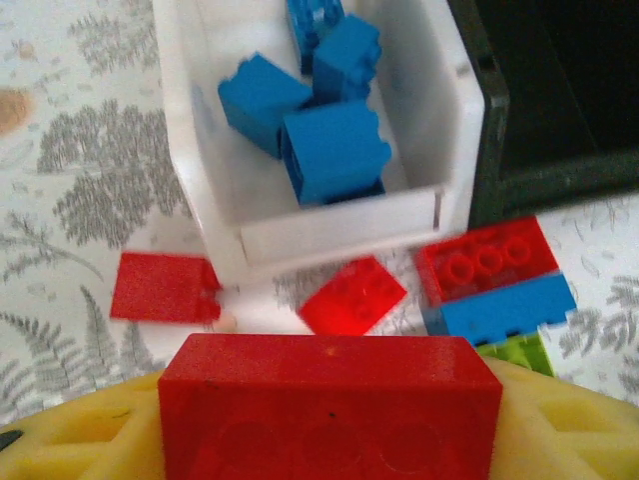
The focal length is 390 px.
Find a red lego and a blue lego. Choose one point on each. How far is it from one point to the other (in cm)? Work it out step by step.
Red lego: pixel (258, 407), depth ≈ 6.7 cm
Blue lego: pixel (263, 92), depth ≈ 19.8 cm
Difference in the image plane ≈ 10.6 cm
Depth difference = 19.8 - 6.7 = 13.1 cm
Straight-line distance = √(difference in the image plane² + depth difference²) = √(10.6² + 13.1²) = 16.9 cm
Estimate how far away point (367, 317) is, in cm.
18.8
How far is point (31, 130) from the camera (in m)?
0.224
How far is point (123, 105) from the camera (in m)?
0.231
